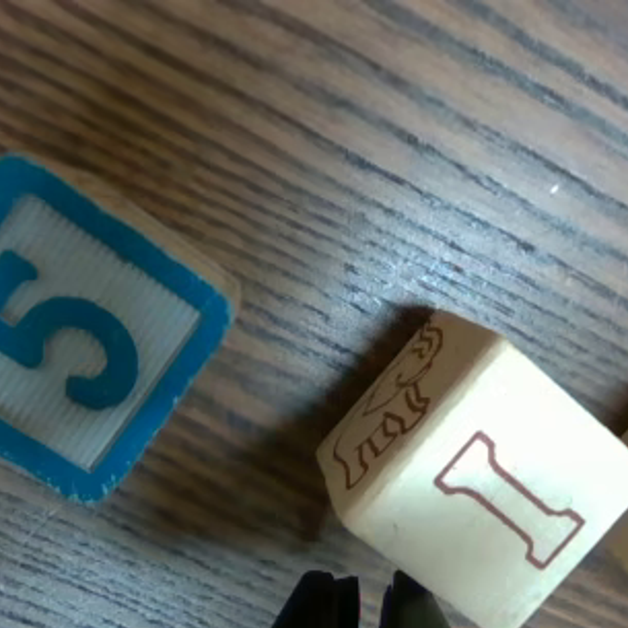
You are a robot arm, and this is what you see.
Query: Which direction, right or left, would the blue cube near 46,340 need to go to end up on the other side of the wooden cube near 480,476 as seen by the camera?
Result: right
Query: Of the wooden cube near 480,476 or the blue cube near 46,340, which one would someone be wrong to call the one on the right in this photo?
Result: the blue cube
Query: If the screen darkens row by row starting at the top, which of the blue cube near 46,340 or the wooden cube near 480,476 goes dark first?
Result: the blue cube
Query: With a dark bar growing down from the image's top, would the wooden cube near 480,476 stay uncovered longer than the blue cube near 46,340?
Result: yes
